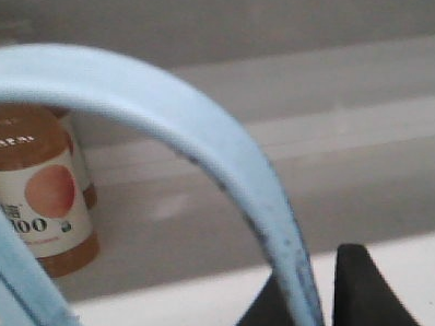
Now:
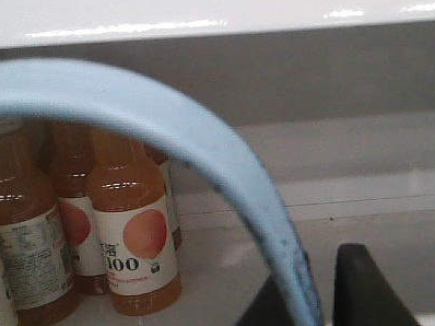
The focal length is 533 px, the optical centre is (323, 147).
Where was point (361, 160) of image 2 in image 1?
[282, 101]
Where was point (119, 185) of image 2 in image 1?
[14, 141]
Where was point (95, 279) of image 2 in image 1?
hidden
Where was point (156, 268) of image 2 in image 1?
[68, 227]
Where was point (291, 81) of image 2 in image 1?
[201, 21]
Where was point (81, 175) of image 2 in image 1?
out of view
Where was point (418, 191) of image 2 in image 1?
[341, 130]
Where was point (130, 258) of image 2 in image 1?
[36, 219]
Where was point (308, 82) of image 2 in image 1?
[220, 21]
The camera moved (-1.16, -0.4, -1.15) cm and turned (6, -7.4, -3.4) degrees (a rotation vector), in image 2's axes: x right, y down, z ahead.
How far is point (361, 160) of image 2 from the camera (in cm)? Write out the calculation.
In image 1: (282, 101)
Lens distortion: small
Without the rotation = (282, 101) rotated by (-6, 7.4, 3.4) degrees = (352, 157)
Parallax in x = 352 - 361 = -9 px, too small to triangulate
Depth ≈ 65.1 cm
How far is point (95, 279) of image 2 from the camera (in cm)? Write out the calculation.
In image 1: hidden, so can't triangulate
Depth ≈ 50.9 cm
